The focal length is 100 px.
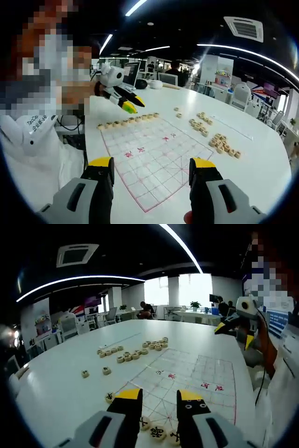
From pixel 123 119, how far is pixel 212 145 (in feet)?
1.108

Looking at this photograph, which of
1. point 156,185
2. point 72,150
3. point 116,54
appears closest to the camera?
point 156,185

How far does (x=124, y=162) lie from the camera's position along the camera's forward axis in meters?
0.203

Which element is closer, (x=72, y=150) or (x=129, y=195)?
(x=129, y=195)

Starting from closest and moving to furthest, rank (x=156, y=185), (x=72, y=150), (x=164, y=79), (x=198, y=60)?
1. (x=156, y=185)
2. (x=72, y=150)
3. (x=164, y=79)
4. (x=198, y=60)

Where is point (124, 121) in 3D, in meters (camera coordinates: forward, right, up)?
(0.352, -0.100, -0.033)

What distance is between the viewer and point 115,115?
40.9cm

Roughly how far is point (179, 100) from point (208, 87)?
3.374 metres

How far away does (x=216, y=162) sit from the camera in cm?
20.4

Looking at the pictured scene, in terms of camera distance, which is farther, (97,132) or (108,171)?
(97,132)

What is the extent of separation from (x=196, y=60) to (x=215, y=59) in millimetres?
1128

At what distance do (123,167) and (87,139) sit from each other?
152 millimetres

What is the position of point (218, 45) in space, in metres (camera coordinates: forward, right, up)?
(2.616, 2.766, 2.767)

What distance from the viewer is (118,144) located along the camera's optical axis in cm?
25.4

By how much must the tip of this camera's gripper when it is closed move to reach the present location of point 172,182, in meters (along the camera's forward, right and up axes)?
(0.034, 0.031, -0.089)

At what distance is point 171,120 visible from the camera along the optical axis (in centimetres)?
41.0

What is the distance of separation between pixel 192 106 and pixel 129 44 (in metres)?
5.344

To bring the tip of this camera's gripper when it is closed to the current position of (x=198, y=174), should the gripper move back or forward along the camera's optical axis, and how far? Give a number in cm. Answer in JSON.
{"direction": "back", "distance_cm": 5.6}

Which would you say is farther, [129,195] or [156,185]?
[156,185]

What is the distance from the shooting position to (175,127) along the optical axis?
36.5 centimetres

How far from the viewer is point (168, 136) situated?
1.012 ft

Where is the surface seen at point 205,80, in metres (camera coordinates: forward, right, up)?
(4.343, 2.759, 1.651)

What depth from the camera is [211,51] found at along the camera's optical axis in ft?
12.202

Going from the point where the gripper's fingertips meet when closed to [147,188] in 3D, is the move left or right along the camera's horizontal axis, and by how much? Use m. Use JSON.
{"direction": "left", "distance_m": 0.019}

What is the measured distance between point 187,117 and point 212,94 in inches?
144.29

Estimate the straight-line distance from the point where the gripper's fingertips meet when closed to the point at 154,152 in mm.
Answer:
124

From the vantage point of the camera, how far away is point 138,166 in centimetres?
19.8
